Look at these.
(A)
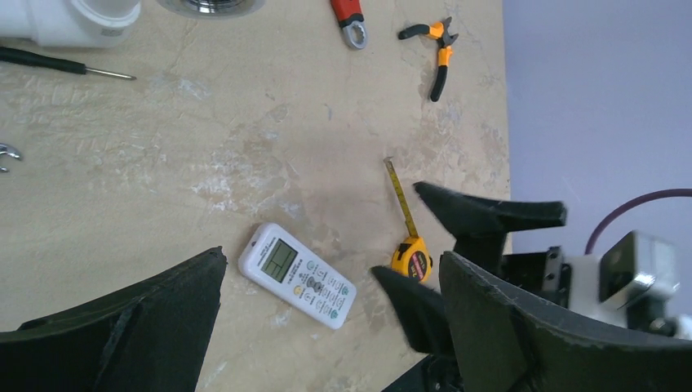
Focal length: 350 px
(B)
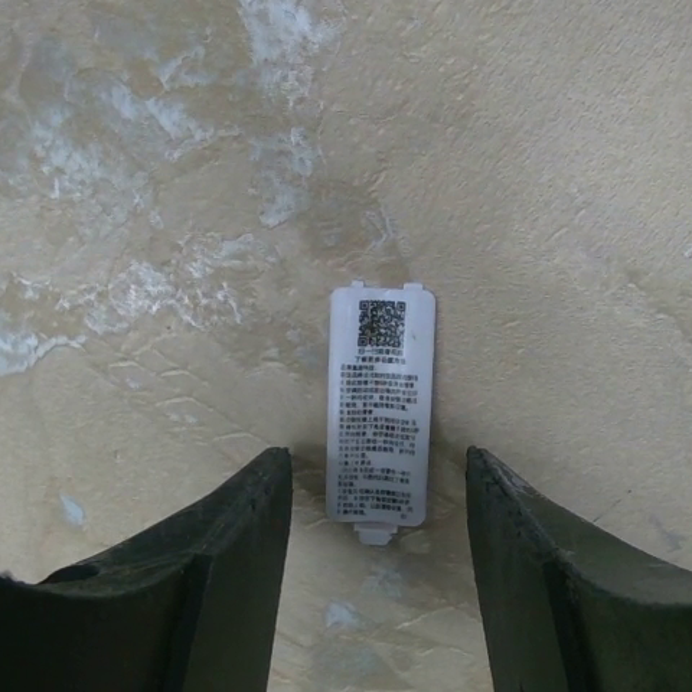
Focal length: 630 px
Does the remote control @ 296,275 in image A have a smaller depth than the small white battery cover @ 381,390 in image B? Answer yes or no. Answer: no
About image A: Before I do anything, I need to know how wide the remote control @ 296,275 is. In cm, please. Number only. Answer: 4.8
